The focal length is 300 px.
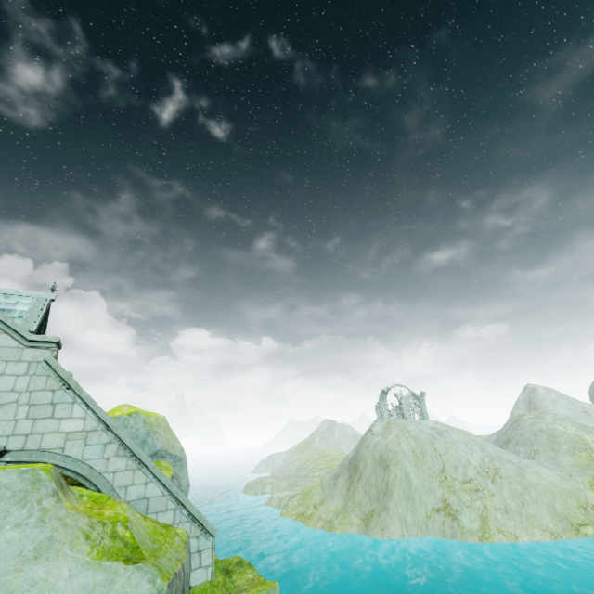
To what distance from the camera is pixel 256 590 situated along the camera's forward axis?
826cm

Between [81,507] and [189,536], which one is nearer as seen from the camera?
[81,507]

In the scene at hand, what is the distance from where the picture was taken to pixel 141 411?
12859 mm

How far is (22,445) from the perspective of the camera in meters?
7.70

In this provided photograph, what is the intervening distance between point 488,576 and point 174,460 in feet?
71.5

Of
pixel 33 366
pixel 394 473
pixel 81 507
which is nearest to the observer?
pixel 81 507

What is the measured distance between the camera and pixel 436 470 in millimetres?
26219

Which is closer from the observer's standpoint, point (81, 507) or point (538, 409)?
point (81, 507)

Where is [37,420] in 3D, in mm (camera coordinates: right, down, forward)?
(-7008, 3347, 8023)

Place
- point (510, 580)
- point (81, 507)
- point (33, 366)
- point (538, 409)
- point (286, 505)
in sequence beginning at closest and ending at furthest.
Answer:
1. point (81, 507)
2. point (33, 366)
3. point (510, 580)
4. point (286, 505)
5. point (538, 409)

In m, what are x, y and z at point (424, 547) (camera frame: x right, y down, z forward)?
(9.83, 19.27, 22.88)

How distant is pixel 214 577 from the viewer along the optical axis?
8570 mm

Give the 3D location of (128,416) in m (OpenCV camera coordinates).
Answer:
(-7.01, 4.97, 12.37)

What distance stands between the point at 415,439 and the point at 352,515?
897cm

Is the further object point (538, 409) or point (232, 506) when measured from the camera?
point (538, 409)

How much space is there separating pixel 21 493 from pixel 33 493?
0.64 ft

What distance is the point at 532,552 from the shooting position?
19953 mm

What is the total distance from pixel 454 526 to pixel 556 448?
560 inches

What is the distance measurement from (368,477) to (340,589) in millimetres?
8754

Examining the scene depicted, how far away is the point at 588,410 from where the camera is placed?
2484 inches

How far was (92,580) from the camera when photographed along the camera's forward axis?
17.9ft

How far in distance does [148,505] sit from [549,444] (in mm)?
36321

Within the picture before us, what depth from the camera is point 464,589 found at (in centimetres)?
1977
